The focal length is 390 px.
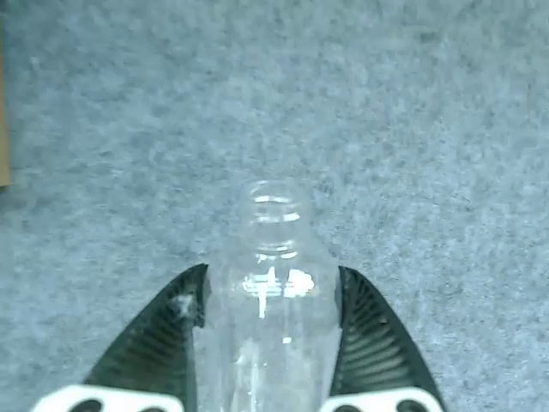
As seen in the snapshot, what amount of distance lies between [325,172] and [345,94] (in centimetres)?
4.2

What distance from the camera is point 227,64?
0.193 meters

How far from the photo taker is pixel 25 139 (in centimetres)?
18.6

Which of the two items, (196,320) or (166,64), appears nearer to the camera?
(196,320)

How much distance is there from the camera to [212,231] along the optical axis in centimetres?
20.4

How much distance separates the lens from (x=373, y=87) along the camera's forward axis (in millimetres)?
204

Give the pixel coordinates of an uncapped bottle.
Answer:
[274, 233]

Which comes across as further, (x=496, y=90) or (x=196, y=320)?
(x=496, y=90)

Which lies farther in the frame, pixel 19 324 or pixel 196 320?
pixel 19 324

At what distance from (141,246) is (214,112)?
0.078 metres

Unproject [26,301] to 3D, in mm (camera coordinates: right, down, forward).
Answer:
(-131, 48, 196)

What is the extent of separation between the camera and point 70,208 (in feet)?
0.634

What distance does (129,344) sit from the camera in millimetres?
86

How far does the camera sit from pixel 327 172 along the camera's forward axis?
0.679 feet

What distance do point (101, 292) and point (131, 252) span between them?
0.084 ft

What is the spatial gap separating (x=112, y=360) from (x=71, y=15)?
0.169m

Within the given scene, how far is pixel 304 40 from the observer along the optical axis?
0.196 meters

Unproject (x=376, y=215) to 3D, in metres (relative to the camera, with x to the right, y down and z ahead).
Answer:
(0.051, 0.005, 0.214)
